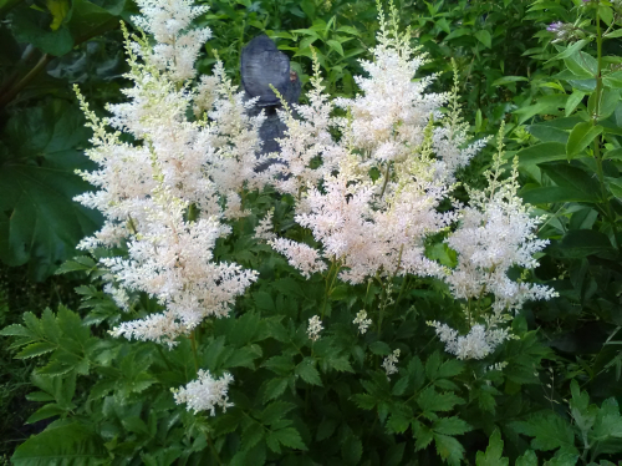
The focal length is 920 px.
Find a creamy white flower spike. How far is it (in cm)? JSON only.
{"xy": [205, 393], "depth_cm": 100.5}
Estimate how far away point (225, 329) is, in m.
1.143
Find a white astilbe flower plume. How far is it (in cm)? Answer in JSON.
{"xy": [490, 263], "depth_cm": 109.0}
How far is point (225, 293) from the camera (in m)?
1.052
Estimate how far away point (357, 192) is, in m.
1.096
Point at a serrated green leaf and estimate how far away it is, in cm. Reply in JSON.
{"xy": [547, 432], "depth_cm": 107.7}
